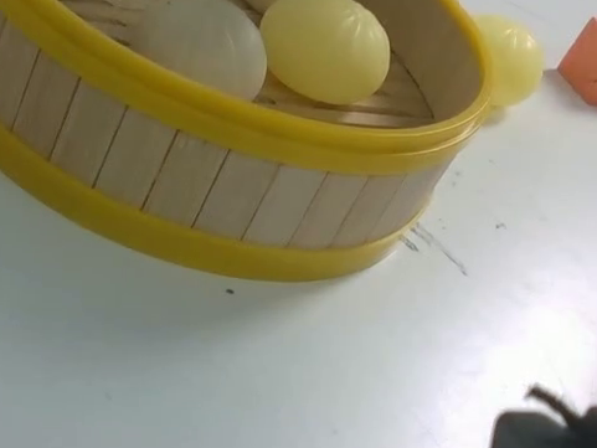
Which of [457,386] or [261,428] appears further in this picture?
[457,386]

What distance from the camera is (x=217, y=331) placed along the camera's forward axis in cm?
37.0

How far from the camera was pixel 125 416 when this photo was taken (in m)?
0.325

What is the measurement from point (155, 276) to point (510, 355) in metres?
0.141

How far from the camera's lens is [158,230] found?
0.381m

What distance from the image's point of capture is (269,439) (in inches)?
13.55

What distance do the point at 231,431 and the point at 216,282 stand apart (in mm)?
67

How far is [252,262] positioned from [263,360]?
0.135 ft

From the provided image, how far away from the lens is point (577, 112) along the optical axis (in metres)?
0.637

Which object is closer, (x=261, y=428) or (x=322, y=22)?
(x=261, y=428)

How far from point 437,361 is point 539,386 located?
1.68 inches

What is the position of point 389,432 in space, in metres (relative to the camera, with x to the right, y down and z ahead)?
(0.029, 0.067, 0.371)

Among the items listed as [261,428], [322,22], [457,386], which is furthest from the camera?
[322,22]

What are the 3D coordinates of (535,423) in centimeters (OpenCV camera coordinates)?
(2.3, 1.9, 11.5)

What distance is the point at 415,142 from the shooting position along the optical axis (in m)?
0.392

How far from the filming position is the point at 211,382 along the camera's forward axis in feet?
1.154

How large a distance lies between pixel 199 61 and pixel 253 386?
11.6cm

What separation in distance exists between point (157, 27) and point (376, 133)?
0.086 m

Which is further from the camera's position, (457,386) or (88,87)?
(457,386)

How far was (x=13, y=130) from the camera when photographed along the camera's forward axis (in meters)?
0.377

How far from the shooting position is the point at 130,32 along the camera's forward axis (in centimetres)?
44.0

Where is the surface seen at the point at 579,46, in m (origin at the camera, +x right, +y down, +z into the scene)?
(0.153, -0.099, 0.655)

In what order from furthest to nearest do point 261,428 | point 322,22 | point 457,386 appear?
point 322,22 > point 457,386 > point 261,428
